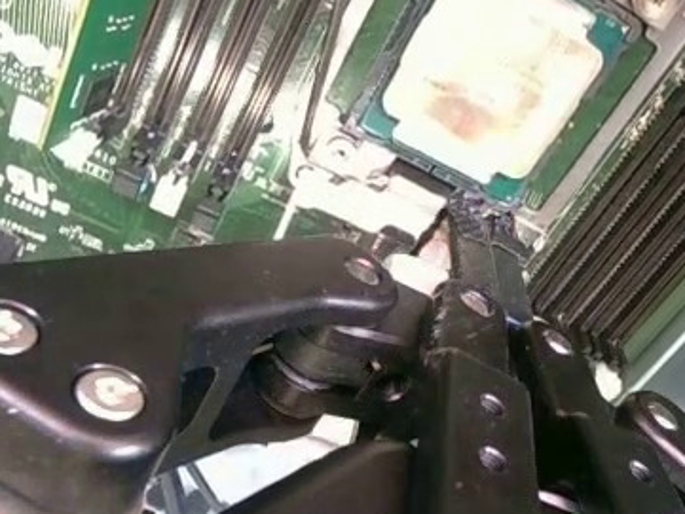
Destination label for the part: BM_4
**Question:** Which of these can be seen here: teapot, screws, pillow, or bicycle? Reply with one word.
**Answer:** Screws

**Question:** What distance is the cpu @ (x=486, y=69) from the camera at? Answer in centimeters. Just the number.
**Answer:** 17.9

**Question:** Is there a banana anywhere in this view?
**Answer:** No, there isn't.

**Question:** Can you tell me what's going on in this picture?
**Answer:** A black robotic gripper is reaching in over a green computer circuit board with a square metal-topped chip and rows of long slots.

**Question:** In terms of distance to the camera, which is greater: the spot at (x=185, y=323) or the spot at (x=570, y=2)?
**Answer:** spot at (x=570, y=2)

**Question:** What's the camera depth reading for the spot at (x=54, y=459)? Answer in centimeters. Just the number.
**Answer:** 6.6

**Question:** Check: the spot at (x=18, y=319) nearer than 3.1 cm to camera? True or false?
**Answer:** False

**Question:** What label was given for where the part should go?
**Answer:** BM_4

